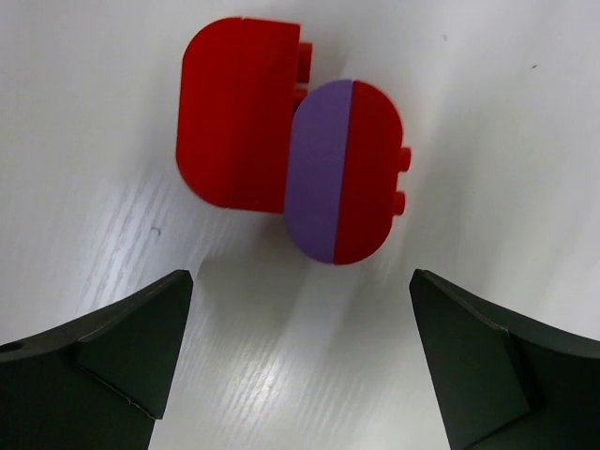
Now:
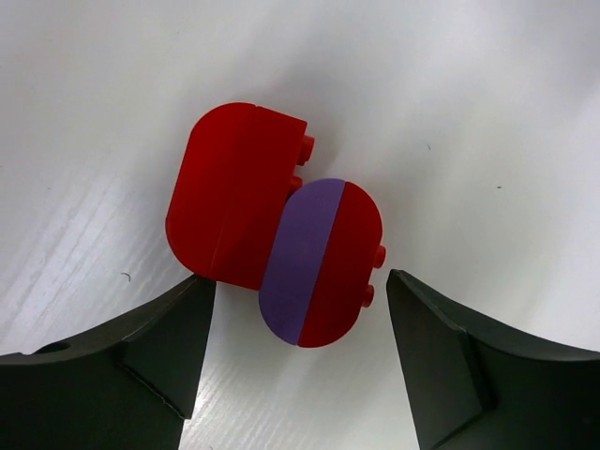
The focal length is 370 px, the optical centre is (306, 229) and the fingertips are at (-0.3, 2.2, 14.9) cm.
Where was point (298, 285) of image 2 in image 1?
[321, 201]
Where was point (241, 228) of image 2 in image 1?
[252, 151]
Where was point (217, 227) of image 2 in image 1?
[228, 154]
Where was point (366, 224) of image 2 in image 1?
[383, 125]
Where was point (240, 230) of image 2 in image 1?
[251, 153]
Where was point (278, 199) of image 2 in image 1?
[285, 113]
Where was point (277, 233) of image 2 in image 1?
[289, 151]
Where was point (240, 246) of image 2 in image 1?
[254, 170]
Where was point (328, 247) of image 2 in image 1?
[346, 155]
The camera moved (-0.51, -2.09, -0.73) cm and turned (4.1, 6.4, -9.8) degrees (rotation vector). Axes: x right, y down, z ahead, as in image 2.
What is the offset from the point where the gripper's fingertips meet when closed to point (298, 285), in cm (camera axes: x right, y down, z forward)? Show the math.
Match in image 1: (321, 201)
Lens distortion: small
Corrected for the turn = (321, 201) rotated by (-4.1, -6.4, 9.8) degrees = (282, 227)
Parallax in y = 227 - 285 = -58 px
Pixels from centre = 227 - 229 = -2 px
Depth = (focal length · move down - pixels from centre · move ahead) / parallax = (370 · (-2.09) - (-2) · (-0.73)) / (-58) = (-773.3 - 1.46) / (-58) = -774.76 / (-58) = 13.4 cm
Right of the camera = (x - centre x) · depth / focal length = (298 - 306) · 13.4 / 370 = -0.3 cm
Down from the camera = (y - centre y) · depth / focal length = (285 - 229) · 13.4 / 370 = 2.0 cm
From the fingertips = (right, down, depth) - fingertips = (-0.3, 2.0, 13.4) - (-0.3, 2.2, 14.9) = (0.0, -0.2, -1.5) cm
Is that point where the fingertips would close? maybe
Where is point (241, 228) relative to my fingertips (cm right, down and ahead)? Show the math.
Match in image 1: (252, 151)
Lens distortion: small
Corrected for the turn = (252, 151) rotated by (-4.1, -6.4, 9.8) degrees = (222, 165)
Parallax in y = 165 - 228 = -63 px
Pixels from centre = 165 - 229 = -64 px
Depth = (focal length · move down - pixels from centre · move ahead) / parallax = (370 · (-2.09) - (-64) · (-0.73)) / (-63) = (-773.3 - 46.72) / (-63) = -820.02 / (-63) = 13.0 cm
Right of the camera = (x - centre x) · depth / focal length = (241 - 306) · 13.0 / 370 = -2.3 cm
Down from the camera = (y - centre y) · depth / focal length = (228 - 229) · 13.0 / 370 = 0.0 cm
From the fingertips = (right, down, depth) - fingertips = (-2.3, 0.0, 13.0) - (-0.3, 2.2, 14.9) = (-2.0, -2.2, -1.9) cm
Is that point where the fingertips would close? no
